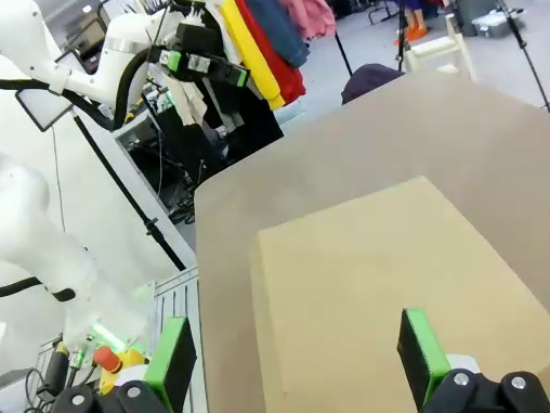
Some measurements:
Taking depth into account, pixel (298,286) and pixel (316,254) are 3.9 cm apart.
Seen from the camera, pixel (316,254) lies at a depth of 34.4 cm.
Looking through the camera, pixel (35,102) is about 77.9 cm away.
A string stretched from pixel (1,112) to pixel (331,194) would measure 80.3 cm.
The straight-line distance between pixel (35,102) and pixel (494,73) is 300.5 cm.
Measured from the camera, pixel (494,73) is 259.4 cm away.
